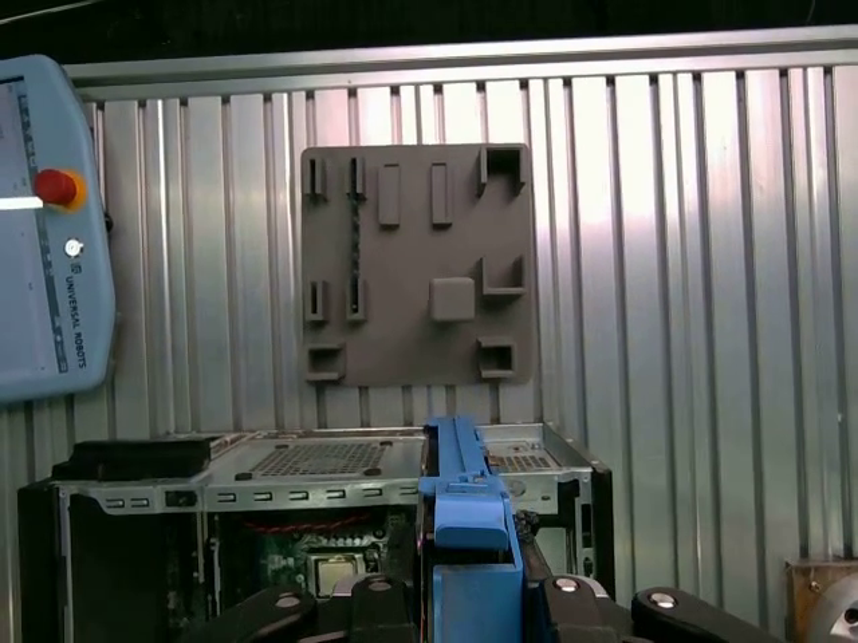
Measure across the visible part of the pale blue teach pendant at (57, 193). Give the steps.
Physical size ~ 28.7 cm
Opposite edges: (57, 64), (57, 395)
Size in pixels = 395 - 64 = 331 px
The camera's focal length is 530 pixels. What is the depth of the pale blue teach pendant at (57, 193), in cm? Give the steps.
Depth = focal length * physical size / size in pixels = 530 * 28.7 / 331 = 46.0 cm
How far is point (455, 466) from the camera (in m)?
0.177
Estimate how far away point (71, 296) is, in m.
0.452
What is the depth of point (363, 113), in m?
0.486
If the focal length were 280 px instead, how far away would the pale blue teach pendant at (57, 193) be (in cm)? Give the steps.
Depth = focal length * physical size / size in pixels = 280 * 28.7 / 331 = 24.3 cm
